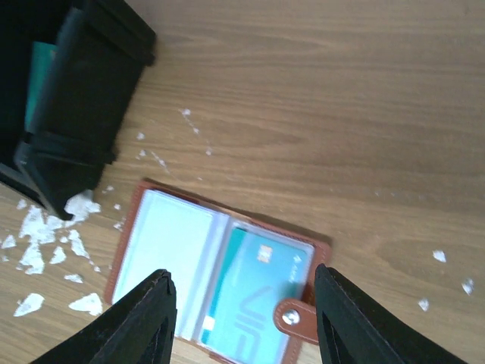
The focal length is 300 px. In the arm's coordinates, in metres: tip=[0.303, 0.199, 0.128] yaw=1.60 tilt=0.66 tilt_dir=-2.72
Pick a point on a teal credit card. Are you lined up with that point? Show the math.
Teal credit card: pixel (265, 269)
Going straight down, the gripper lands at: (291, 254)
Offset right in the image ≈ -0.018 m
Offset up in the image ≈ -0.010 m
Image right, in the arm's axes = (cos(yaw), sin(yaw)) = (cos(1.60), sin(1.60)) = (-0.029, 1.000)
Image up, in the arm's axes = (-sin(yaw), cos(yaw)) = (-1.000, -0.029)
Move = offset right × image right + offset up × image up = -0.018 × (-0.029, 1.000) + (-0.010) × (-1.000, -0.029) = (0.011, -0.018) m
New position = tip + move = (0.303, 0.199) + (0.011, -0.018) = (0.314, 0.181) m
Distance to move = √(0.011² + (-0.018)²) = 0.021 m
Lined up (within 0.02 m)? 0.021 ≥ 0.02, so no
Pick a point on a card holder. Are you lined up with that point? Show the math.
Card holder: pixel (276, 246)
Going straight down, the gripper lands at: (291, 254)
Offset right in the image ≈ -0.010 m
Offset up in the image ≈ 0.005 m
Image right, in the arm's axes = (cos(yaw), sin(yaw)) = (cos(1.60), sin(1.60)) = (-0.029, 1.000)
Image up, in the arm's axes = (-sin(yaw), cos(yaw)) = (-1.000, -0.029)
Move = offset right × image right + offset up × image up = -0.010 × (-0.029, 1.000) + 0.005 × (-1.000, -0.029) = (-0.005, -0.010) m
New position = tip + move = (0.303, 0.199) + (-0.005, -0.010) = (0.298, 0.189) m
Distance to move = √((-0.005)² + (-0.010)²) = 0.011 m
Lined up (within 0.02 m)? 0.011 < 0.02, so yes
